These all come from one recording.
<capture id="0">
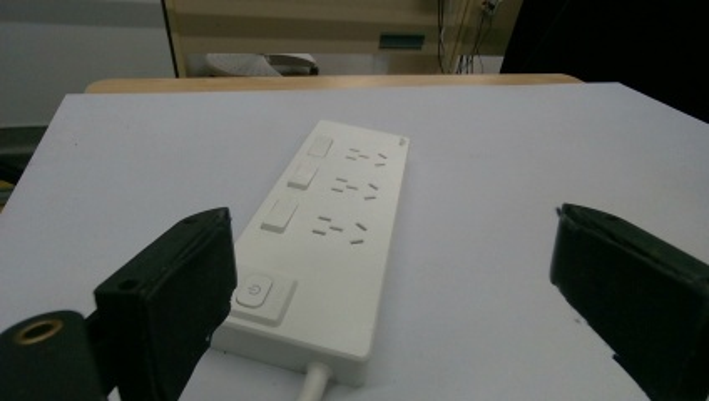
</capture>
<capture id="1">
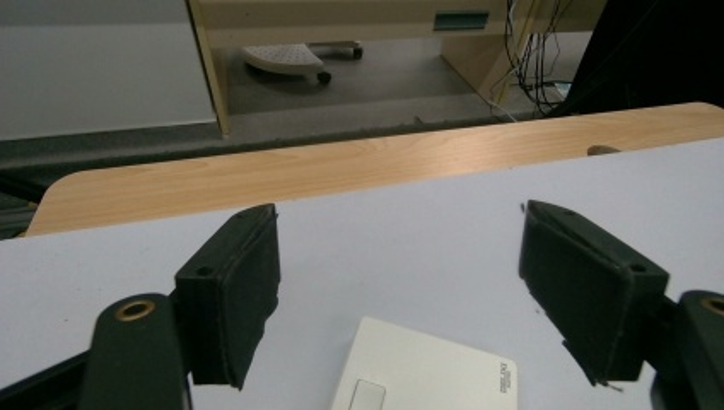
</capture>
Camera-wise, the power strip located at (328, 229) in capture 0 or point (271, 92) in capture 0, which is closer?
The power strip located at (328, 229) in capture 0
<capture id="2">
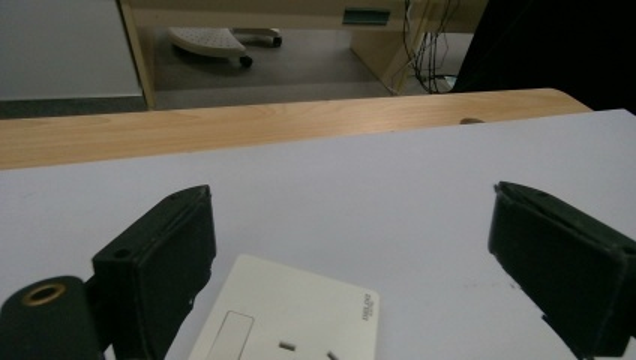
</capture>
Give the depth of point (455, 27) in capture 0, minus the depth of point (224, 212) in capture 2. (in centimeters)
133.4 cm
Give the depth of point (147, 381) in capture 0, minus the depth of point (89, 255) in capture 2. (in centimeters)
-13.7 cm
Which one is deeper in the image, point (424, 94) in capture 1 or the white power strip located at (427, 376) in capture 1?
Point (424, 94) in capture 1
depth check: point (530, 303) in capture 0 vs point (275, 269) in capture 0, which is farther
Point (530, 303) in capture 0
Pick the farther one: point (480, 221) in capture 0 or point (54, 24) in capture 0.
Point (54, 24) in capture 0
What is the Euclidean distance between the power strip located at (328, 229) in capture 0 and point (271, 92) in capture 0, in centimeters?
26.0 cm
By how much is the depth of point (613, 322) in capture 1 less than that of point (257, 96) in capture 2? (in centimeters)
143.8 cm
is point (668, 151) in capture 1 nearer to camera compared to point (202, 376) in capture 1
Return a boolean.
False
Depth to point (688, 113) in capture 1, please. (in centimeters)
47.9 cm
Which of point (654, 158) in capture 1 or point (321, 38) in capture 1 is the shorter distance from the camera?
Point (654, 158) in capture 1
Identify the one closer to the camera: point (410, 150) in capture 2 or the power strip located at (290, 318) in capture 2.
The power strip located at (290, 318) in capture 2
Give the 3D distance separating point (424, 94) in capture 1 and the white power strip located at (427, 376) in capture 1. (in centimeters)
166.8 cm
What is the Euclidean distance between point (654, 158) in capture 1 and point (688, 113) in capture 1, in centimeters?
18.5 cm
